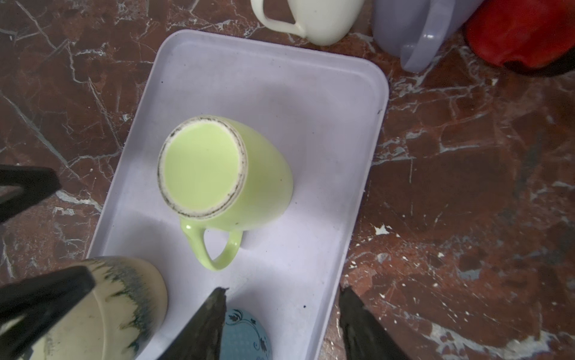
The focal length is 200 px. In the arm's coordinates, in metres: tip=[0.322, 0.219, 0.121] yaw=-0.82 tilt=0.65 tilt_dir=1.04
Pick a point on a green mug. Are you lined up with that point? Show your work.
Green mug: at (224, 174)
Spot straight below the gripper: (301, 253)
Gap right in the picture ≈ -0.032 m
Gap up in the picture ≈ 0.057 m
Picture right, in the arm's axes = (cos(yaw), sin(yaw)) = (cos(-0.82), sin(-0.82)) = (0.682, -0.731)
Picture up, in the arm's axes = (-sin(yaw), cos(yaw)) = (0.731, 0.682)
Move = gap right · picture right + gap up · picture up = -0.032 · (0.682, -0.731) + 0.057 · (0.731, 0.682) = (0.020, 0.062) m
New position = tip + move = (0.322, 0.219) + (0.020, 0.062) = (0.342, 0.281) m
Distance to move = √(0.020² + 0.062²) = 0.065 m
Lined up (within 0.02 m)? 0.065 ≥ 0.02, so no
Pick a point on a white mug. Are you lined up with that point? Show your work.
White mug: at (324, 18)
Spot straight below the gripper: (301, 253)
Gap right in the picture ≈ 0.030 m
Gap up in the picture ≈ 0.193 m
Picture right, in the arm's axes = (cos(yaw), sin(yaw)) = (cos(-0.82), sin(-0.82)) = (0.682, -0.731)
Picture up, in the arm's axes = (-sin(yaw), cos(yaw)) = (0.731, 0.682)
Move = gap right · picture right + gap up · picture up = 0.030 · (0.682, -0.731) + 0.193 · (0.731, 0.682) = (0.162, 0.110) m
New position = tip + move = (0.322, 0.219) + (0.162, 0.110) = (0.484, 0.329) m
Distance to move = √(0.162² + 0.110²) = 0.196 m
Lined up (within 0.02 m)? 0.196 ≥ 0.02, so no
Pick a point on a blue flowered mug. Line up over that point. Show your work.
Blue flowered mug: at (244, 338)
Spot straight below the gripper: (301, 253)
Gap right in the picture ≈ -0.047 m
Gap up in the picture ≈ -0.061 m
Picture right, in the arm's axes = (cos(yaw), sin(yaw)) = (cos(-0.82), sin(-0.82)) = (0.682, -0.731)
Picture up, in the arm's axes = (-sin(yaw), cos(yaw)) = (0.731, 0.682)
Move = gap right · picture right + gap up · picture up = -0.047 · (0.682, -0.731) + (-0.061) · (0.731, 0.682) = (-0.077, -0.007) m
New position = tip + move = (0.322, 0.219) + (-0.077, -0.007) = (0.245, 0.212) m
Distance to move = √((-0.077)² + (-0.007)²) = 0.077 m
Lined up to begin with (within 0.02 m)? 0.077 ≥ 0.02, so no
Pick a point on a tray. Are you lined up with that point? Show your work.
Tray: at (312, 98)
Spot straight below the gripper: (301, 253)
Gap right in the picture ≈ 0.015 m
Gap up in the picture ≈ 0.150 m
Picture right, in the arm's axes = (cos(yaw), sin(yaw)) = (cos(-0.82), sin(-0.82)) = (0.682, -0.731)
Picture up, in the arm's axes = (-sin(yaw), cos(yaw)) = (0.731, 0.682)
Move = gap right · picture right + gap up · picture up = 0.015 · (0.682, -0.731) + 0.150 · (0.731, 0.682) = (0.120, 0.091) m
New position = tip + move = (0.322, 0.219) + (0.120, 0.091) = (0.442, 0.310) m
Distance to move = √(0.120² + 0.091²) = 0.151 m
Lined up (within 0.02 m)? 0.151 ≥ 0.02, so no
